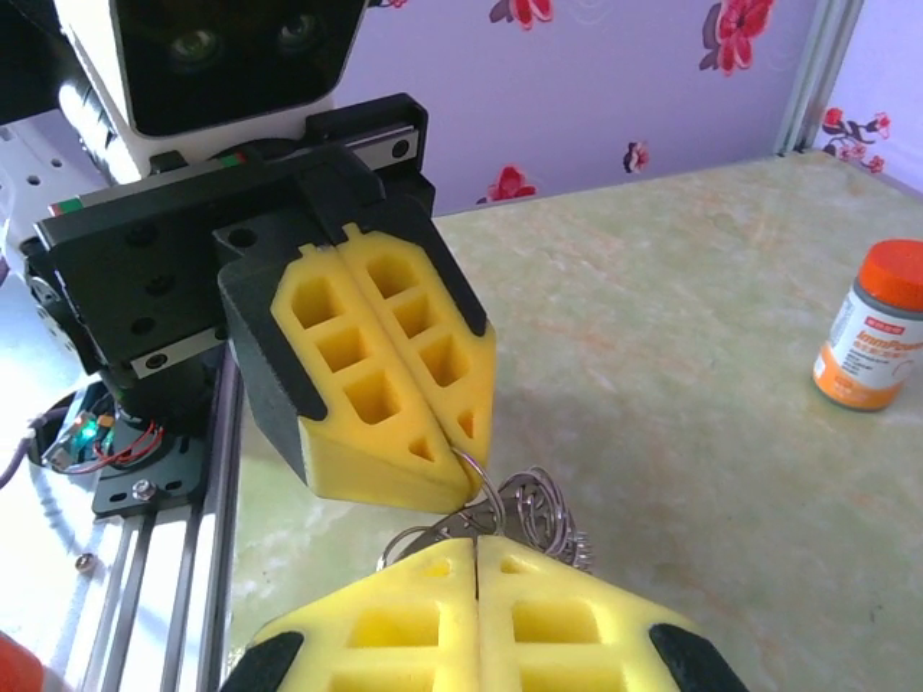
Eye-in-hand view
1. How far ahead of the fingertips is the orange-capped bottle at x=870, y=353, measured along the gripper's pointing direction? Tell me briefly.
Estimated 10.0 inches.
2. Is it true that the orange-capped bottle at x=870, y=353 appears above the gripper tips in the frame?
Yes.
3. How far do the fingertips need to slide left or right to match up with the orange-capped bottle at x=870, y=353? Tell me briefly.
Estimate: 10.1 inches right.
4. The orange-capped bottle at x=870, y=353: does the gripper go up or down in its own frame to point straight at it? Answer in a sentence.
Shift down.
